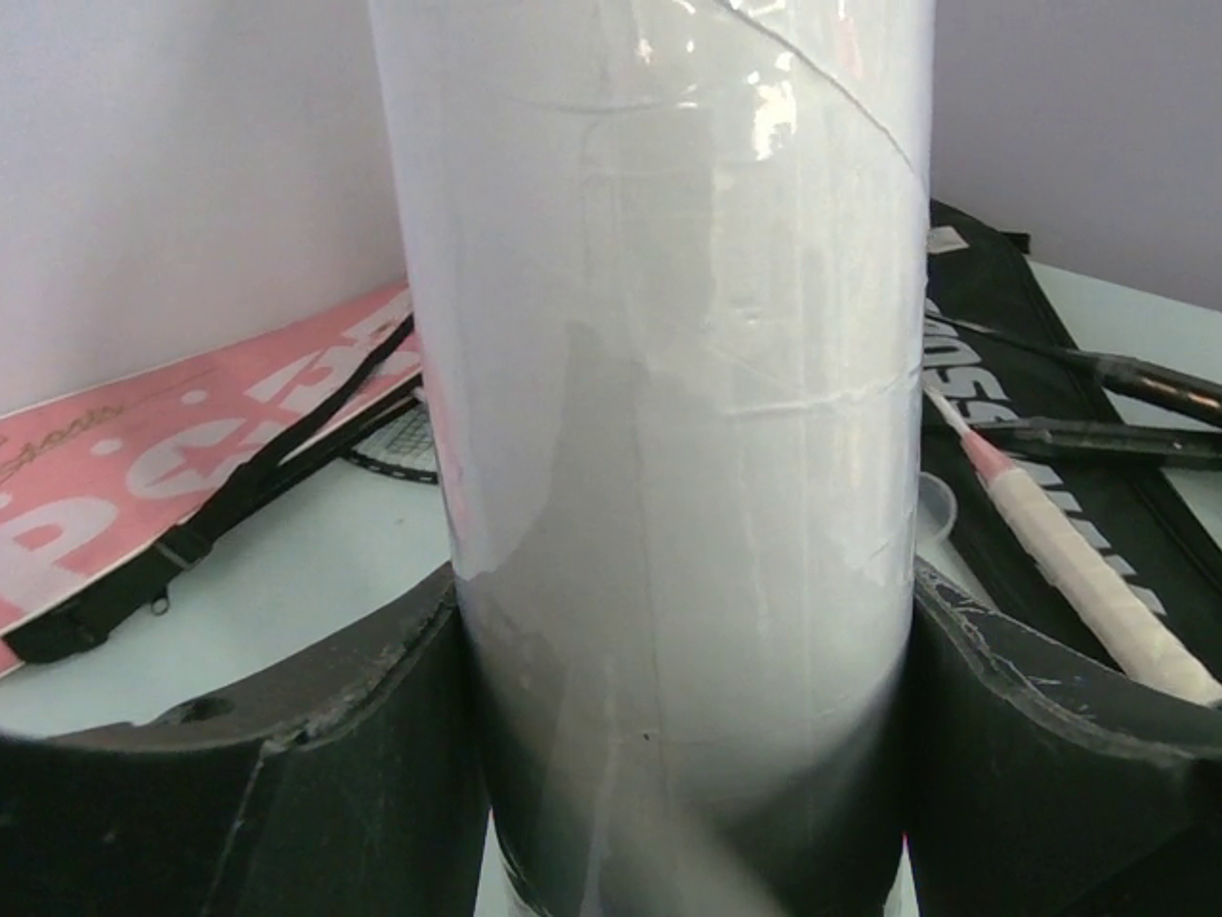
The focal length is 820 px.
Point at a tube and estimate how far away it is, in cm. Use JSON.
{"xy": [661, 151], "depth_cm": 6.9}
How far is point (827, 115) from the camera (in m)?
0.073
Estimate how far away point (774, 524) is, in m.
0.082
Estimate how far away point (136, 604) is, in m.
0.424
